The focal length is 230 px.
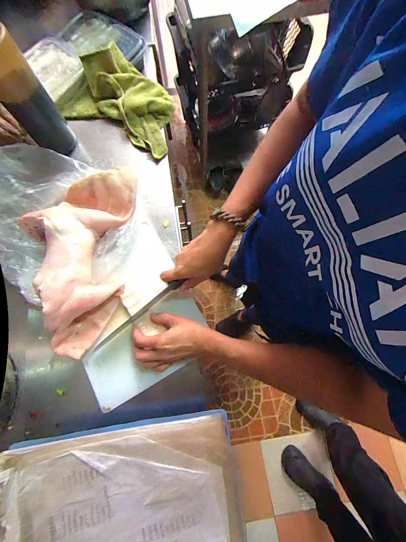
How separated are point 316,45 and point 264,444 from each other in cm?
181.1

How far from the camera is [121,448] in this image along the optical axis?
0.309 m

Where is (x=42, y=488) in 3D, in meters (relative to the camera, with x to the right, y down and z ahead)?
(-0.207, 0.280, 0.293)

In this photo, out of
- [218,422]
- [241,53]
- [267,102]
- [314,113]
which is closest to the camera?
[314,113]

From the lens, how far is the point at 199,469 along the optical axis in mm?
305

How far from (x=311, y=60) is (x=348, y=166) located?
1277 millimetres

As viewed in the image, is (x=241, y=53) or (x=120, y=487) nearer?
(x=120, y=487)

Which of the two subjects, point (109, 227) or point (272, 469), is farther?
point (272, 469)

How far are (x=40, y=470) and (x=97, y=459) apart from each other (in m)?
0.072

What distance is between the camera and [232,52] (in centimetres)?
101.8

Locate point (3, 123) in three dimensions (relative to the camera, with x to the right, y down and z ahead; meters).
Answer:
(-0.393, -0.289, 0.448)

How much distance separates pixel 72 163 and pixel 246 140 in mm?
1237

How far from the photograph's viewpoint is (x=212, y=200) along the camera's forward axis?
1394 mm

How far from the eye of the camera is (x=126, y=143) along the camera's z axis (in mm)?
506

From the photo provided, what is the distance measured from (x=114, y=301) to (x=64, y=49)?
0.579m

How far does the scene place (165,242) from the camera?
45.2 cm

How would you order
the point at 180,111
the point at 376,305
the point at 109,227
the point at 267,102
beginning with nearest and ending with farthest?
the point at 376,305 < the point at 109,227 < the point at 267,102 < the point at 180,111

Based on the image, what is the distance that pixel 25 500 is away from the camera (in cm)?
28.8

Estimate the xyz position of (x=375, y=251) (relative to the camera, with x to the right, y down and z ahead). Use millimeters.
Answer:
(123, -14, 163)

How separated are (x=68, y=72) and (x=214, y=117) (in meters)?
0.898

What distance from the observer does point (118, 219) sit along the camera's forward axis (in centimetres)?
41.8

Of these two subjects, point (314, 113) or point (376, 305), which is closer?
point (376, 305)

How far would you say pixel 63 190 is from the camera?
1.447 ft
